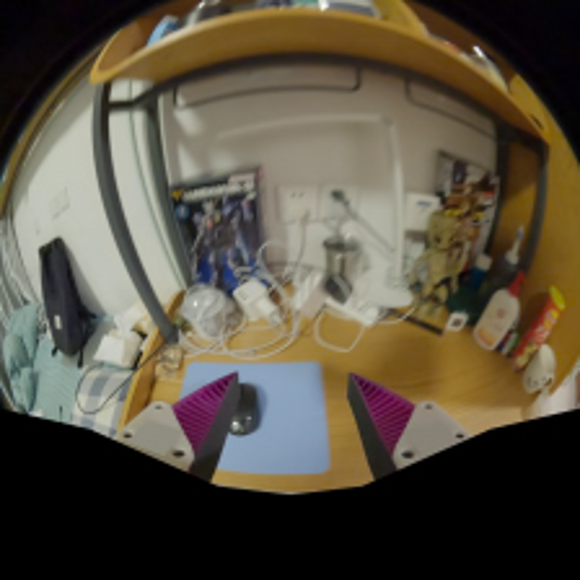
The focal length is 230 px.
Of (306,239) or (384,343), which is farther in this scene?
(306,239)

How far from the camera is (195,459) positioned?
0.063 metres

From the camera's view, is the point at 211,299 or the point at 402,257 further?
the point at 402,257

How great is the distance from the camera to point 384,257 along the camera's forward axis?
57.2cm

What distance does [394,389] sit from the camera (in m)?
0.348

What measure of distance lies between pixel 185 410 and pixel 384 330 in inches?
17.47

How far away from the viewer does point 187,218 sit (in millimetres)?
426

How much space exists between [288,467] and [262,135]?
0.605m

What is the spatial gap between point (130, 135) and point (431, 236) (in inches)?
29.33

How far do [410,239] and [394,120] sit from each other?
12.20 inches

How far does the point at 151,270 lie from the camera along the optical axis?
0.589 metres

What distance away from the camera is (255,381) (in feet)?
1.274

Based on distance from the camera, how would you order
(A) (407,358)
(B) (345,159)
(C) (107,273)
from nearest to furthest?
(A) (407,358), (B) (345,159), (C) (107,273)

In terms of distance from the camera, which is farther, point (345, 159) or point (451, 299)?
point (451, 299)

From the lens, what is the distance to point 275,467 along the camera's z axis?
26.3cm

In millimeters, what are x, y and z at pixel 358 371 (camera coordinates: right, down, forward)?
(126, 152, 388)

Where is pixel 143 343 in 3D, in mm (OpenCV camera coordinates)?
(-438, 161, 559)

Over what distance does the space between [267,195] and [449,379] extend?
0.548m

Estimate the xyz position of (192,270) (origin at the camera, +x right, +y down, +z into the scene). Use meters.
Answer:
(-0.236, -0.045, 0.513)

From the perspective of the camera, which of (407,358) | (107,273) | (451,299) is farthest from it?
(107,273)

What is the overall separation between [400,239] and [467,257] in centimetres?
25.3

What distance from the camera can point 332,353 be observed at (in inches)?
16.75

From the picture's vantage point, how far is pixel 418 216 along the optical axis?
0.442 m
